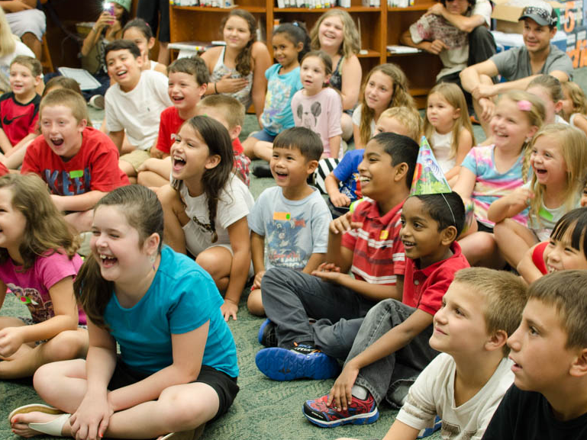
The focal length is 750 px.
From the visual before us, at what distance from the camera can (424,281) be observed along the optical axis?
6.90ft

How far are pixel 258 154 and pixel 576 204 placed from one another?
2396 millimetres

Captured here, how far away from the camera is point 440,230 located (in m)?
2.05

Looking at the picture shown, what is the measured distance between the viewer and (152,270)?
192cm

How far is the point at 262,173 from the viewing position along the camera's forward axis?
4.45 metres

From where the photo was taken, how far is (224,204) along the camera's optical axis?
282 centimetres

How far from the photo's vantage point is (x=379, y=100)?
3.80 meters

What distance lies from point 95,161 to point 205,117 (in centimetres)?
68

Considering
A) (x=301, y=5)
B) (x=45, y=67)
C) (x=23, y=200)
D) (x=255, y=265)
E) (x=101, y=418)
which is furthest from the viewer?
(x=45, y=67)

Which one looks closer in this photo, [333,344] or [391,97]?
[333,344]

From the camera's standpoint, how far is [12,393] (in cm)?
230

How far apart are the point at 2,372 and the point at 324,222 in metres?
1.18

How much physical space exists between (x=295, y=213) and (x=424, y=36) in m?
3.59

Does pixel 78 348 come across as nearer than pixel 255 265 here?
Yes

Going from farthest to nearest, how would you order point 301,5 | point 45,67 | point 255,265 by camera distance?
point 45,67
point 301,5
point 255,265

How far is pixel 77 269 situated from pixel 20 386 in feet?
1.34

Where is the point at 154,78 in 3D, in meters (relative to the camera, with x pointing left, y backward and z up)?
(0.80, -4.40, 0.82)

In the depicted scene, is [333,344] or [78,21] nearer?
[333,344]

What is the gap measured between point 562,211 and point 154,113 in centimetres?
252

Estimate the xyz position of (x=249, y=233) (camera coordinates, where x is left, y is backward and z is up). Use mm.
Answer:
(168, -2905, -53)

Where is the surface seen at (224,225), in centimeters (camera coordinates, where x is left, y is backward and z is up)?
(26, -283, -2)

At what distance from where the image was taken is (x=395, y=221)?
95.1 inches

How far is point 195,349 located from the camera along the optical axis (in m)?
1.92
